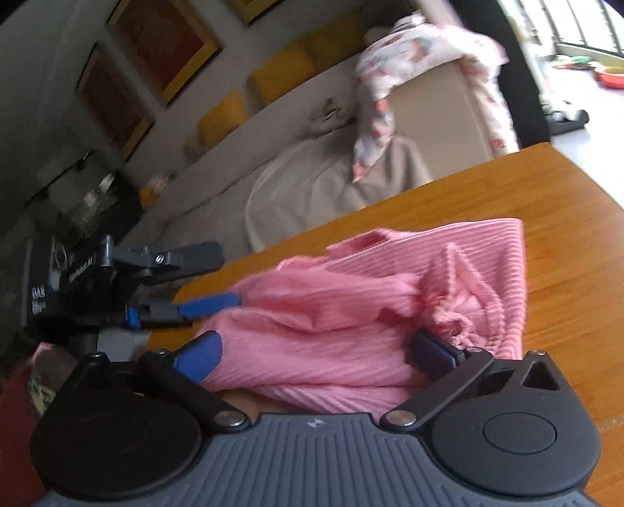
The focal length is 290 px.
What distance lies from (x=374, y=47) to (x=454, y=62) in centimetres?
22.3

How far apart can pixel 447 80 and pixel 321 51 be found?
953mm

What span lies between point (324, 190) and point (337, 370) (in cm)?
79.2

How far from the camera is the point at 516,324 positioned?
12.0 cm

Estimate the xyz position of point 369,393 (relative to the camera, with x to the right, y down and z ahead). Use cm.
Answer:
(2.5, 6.1, 12.7)

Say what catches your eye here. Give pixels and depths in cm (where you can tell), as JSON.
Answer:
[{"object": "beige sofa", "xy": [312, 183], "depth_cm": 90.2}, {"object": "floral blanket", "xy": [410, 59], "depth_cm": 52.3}, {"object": "pink ribbed garment", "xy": [374, 312]}, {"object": "gathered cuff", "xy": [456, 308]}, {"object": "wooden table", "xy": [566, 242]}]

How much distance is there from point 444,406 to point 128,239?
8.249 feet

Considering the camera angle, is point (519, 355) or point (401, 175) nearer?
point (519, 355)

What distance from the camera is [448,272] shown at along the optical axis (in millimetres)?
140

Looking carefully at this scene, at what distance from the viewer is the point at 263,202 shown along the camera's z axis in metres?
1.035

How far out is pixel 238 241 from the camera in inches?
44.95

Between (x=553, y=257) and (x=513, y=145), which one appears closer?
(x=553, y=257)

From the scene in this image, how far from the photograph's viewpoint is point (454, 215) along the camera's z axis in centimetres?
22.7

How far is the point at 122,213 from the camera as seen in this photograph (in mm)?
2200

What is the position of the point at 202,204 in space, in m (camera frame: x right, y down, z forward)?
(-0.793, -0.424, 1.873)

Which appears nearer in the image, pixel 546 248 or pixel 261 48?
pixel 546 248

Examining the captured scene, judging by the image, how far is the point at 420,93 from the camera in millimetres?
588

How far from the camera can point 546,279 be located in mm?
133
